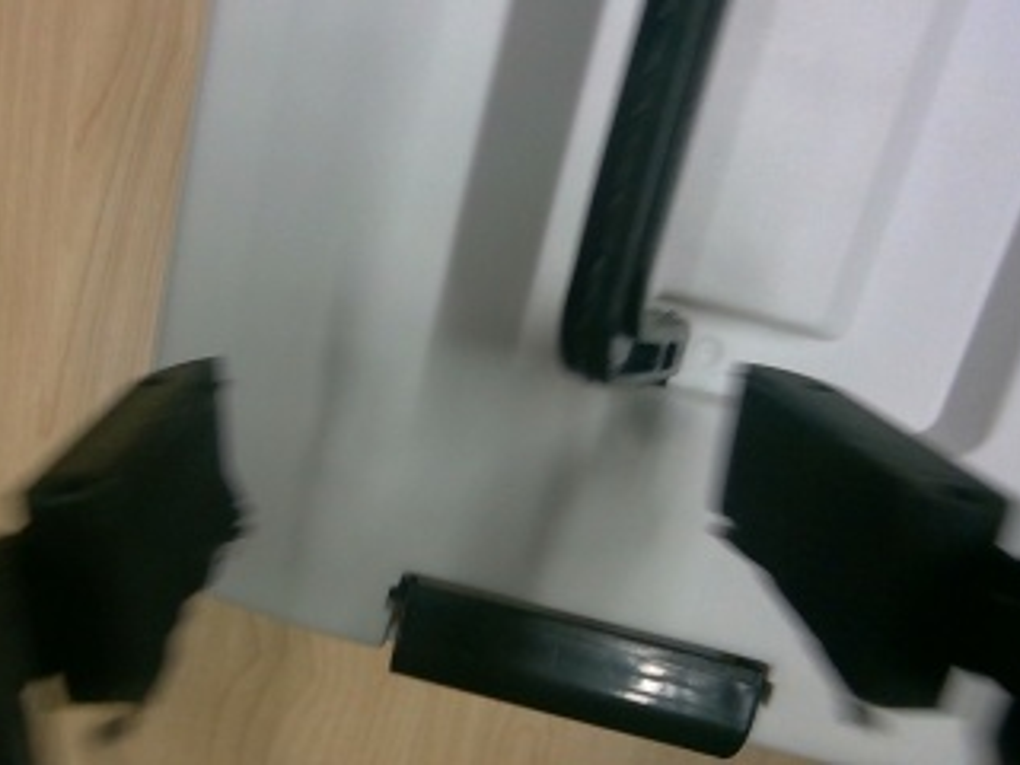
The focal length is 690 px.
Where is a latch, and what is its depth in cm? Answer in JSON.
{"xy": [572, 661], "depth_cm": 12.6}
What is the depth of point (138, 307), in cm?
27.4
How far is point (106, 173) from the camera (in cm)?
26.4
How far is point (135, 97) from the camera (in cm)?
25.7
